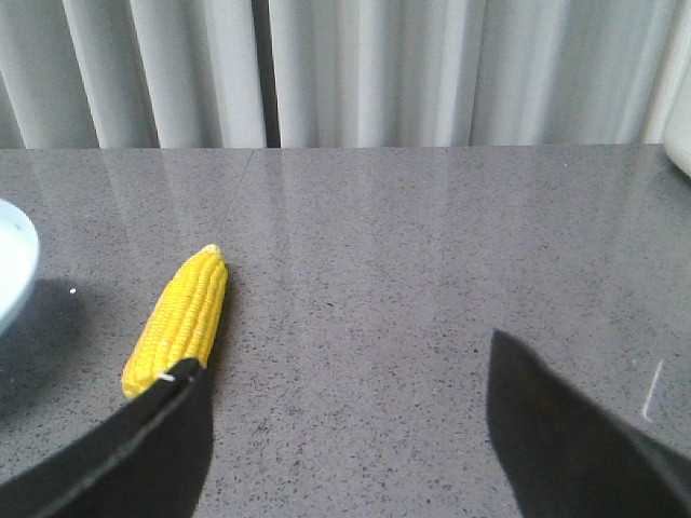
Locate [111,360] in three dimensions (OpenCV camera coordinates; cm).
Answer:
(-17.2, 8.6, 40.0)

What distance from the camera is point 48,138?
766 millimetres

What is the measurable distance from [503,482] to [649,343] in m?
0.182

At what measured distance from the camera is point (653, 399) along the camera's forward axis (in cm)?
36.3

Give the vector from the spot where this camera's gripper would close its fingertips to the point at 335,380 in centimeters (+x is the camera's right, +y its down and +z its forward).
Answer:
(-0.8, 6.4, 26.5)

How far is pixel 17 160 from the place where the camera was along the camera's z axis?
2.388 feet

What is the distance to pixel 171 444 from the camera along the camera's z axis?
9.2cm

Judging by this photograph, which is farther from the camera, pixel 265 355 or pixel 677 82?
pixel 677 82

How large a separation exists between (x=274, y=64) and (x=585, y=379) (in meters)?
0.528

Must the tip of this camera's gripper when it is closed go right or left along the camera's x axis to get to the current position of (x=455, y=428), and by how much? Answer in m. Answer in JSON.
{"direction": "right", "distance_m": 0.070}

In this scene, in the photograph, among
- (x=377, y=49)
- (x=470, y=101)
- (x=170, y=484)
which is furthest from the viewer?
(x=470, y=101)

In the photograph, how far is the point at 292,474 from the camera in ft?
1.047

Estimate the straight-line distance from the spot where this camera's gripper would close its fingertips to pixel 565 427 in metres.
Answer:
0.047

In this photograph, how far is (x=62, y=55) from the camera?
2.343 feet

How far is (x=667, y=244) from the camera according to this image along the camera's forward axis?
52.7 centimetres

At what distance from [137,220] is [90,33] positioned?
0.277 meters

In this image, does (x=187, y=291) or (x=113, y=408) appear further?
(x=187, y=291)

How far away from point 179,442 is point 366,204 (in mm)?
524

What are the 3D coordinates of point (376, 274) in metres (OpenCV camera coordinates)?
(0.032, 0.026, 0.492)

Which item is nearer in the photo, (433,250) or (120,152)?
(433,250)

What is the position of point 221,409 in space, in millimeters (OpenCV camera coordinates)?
(-81, 110, 361)

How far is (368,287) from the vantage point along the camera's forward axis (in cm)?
47.5

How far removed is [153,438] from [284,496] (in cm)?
24.9

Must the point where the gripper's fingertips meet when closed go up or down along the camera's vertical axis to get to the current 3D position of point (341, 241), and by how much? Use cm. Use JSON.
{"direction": "up", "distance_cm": 3.7}

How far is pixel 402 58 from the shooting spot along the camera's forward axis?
0.705 m

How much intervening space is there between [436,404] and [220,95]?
1.756 ft

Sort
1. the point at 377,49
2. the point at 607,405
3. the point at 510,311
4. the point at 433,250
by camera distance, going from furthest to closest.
the point at 377,49
the point at 433,250
the point at 510,311
the point at 607,405
